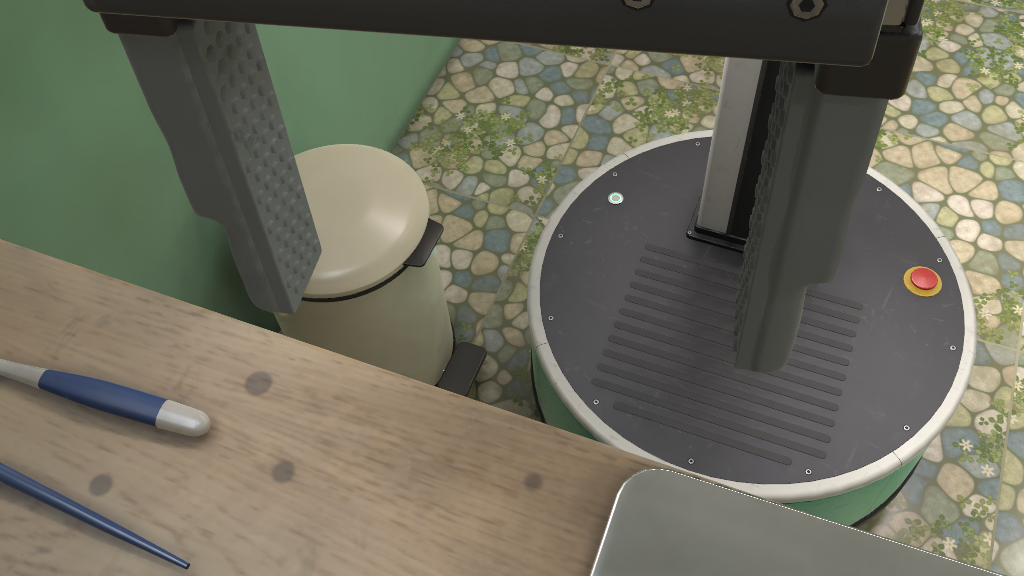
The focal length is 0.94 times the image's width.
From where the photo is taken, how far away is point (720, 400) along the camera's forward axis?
1.173 meters

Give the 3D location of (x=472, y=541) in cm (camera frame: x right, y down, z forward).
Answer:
(-1.8, 11.6, 44.1)

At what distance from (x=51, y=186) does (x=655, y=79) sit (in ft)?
3.872

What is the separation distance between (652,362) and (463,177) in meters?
0.673

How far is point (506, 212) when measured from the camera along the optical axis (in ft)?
5.580

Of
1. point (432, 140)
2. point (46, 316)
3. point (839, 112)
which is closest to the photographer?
point (839, 112)

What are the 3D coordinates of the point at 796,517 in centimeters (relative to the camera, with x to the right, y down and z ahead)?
(12.4, 10.0, 42.1)

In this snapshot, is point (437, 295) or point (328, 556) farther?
point (437, 295)

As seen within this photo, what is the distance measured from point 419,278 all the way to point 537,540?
2.805ft

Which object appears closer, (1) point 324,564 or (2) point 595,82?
(1) point 324,564

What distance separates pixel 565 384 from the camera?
1.198 meters

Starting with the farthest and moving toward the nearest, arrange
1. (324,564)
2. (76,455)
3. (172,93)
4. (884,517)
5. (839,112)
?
1. (884,517)
2. (76,455)
3. (324,564)
4. (172,93)
5. (839,112)

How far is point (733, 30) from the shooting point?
4.85 inches

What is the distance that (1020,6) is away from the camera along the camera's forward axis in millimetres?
1926

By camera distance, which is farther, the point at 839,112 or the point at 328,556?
the point at 328,556

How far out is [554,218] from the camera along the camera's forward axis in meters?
1.345

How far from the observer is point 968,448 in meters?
1.406

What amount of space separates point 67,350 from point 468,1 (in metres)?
0.453

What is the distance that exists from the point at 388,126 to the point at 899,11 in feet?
5.487

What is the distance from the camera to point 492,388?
1504 mm

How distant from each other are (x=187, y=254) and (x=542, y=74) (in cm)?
86.7

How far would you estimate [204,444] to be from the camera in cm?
47.6

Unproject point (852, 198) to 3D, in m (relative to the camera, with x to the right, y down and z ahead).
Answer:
(0.055, -0.015, 0.157)
